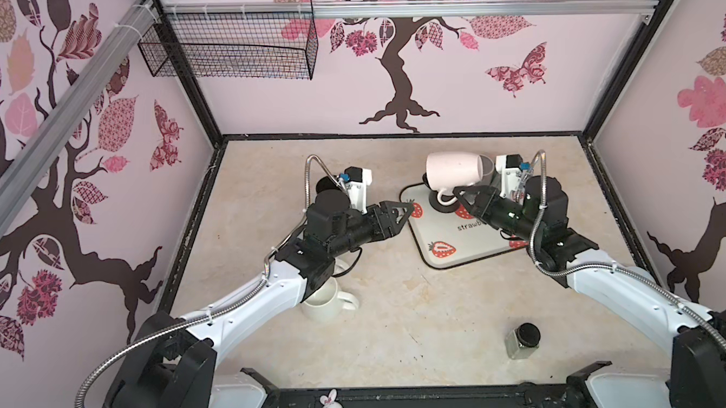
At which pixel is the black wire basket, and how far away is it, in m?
(285, 48), 0.830 m
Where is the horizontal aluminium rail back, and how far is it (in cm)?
(635, 7), 94.4 cm
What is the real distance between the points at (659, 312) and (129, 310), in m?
0.974
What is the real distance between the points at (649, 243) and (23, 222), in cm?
132.4
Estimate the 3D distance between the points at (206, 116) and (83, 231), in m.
0.517
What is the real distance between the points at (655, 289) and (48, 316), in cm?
92.4
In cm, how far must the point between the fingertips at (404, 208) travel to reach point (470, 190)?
13.6
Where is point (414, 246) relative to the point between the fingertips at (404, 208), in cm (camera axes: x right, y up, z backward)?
3.2, -11.1, -18.2
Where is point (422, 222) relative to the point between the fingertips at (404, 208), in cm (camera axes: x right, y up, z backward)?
5.7, -6.0, -24.8
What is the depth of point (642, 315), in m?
0.498
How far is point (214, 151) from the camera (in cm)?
124.9
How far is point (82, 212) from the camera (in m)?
0.724
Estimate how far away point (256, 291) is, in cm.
52.6
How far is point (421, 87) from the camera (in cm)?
116.7
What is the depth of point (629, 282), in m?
0.530
